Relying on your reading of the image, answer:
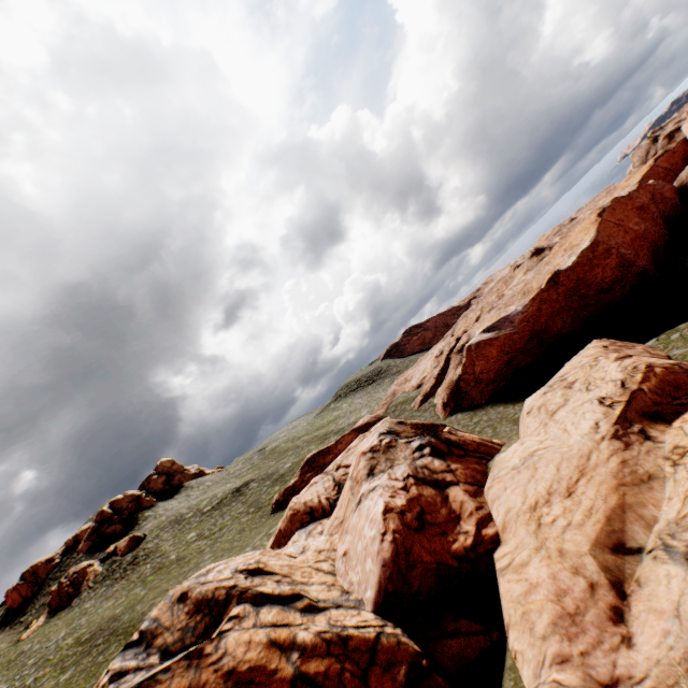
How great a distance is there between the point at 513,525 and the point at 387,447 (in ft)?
30.4

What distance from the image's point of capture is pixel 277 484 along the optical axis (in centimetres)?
4612

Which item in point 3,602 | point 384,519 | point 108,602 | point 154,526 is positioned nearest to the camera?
point 384,519

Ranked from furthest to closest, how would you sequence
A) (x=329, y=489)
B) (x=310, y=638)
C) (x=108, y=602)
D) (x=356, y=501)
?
1. (x=108, y=602)
2. (x=329, y=489)
3. (x=356, y=501)
4. (x=310, y=638)

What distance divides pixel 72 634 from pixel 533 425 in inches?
1856

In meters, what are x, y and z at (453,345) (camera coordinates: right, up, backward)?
(14.73, -0.22, -46.44)

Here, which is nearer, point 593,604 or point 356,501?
point 593,604

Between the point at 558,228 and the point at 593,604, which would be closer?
the point at 593,604

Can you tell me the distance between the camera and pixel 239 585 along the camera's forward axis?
53.7 feet

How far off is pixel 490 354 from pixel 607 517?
22191 mm

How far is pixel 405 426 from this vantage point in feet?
86.9

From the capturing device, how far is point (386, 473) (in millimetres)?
20969

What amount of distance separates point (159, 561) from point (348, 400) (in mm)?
40456

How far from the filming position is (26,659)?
112 ft

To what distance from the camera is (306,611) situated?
1520 cm

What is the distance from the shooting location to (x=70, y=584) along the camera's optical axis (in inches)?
1757

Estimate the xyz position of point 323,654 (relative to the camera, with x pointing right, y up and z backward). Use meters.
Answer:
(-0.79, -11.75, -13.03)

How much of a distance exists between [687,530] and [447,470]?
10.3 metres

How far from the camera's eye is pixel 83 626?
34.7m

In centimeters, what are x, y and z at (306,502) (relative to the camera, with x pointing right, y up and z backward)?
(-310, -1327, -2878)

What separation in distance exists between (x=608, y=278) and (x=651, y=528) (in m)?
30.1

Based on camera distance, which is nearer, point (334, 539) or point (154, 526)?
point (334, 539)

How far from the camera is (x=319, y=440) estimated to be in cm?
5444
